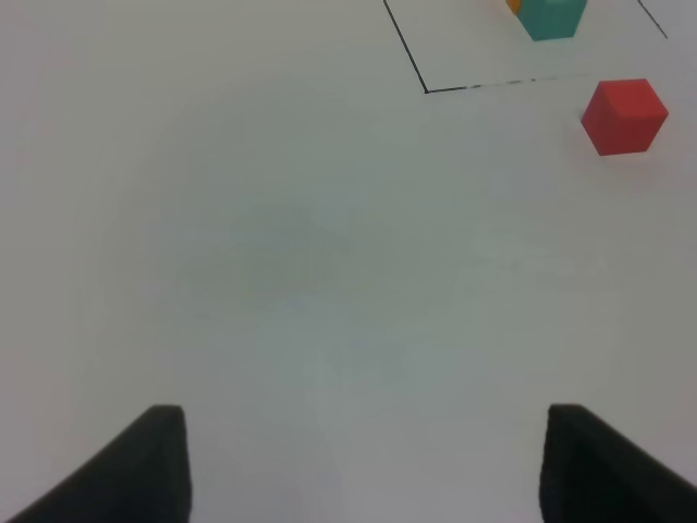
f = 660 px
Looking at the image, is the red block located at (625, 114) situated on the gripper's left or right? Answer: right
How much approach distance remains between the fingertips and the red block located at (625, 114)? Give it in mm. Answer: 369 mm
